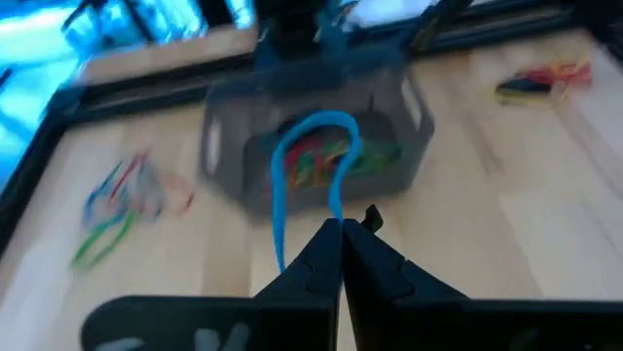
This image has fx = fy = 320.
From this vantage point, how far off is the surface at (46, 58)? Looks like 2377 mm.
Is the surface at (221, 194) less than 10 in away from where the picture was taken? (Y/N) N
